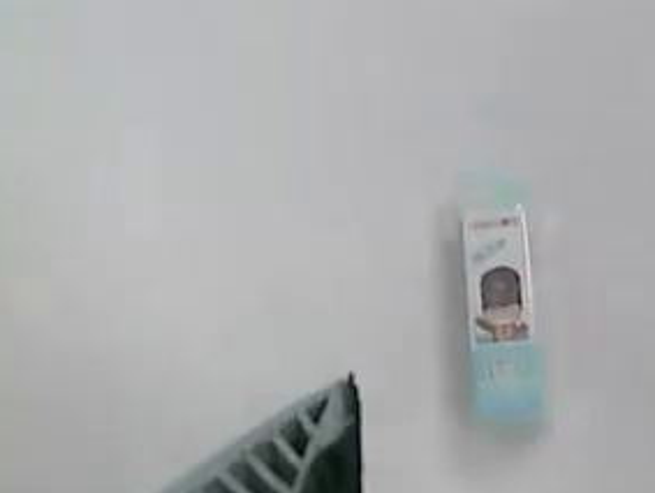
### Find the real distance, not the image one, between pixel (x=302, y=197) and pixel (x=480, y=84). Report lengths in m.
Somewhere around 0.056 m.

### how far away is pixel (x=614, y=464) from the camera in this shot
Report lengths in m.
Pixel (x=614, y=464) sits about 0.228 m away.

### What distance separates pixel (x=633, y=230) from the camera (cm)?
It's about 24.5 cm away.

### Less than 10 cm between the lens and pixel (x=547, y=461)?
no

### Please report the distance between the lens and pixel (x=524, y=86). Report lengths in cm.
26.7 cm.

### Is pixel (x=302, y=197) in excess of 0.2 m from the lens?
yes

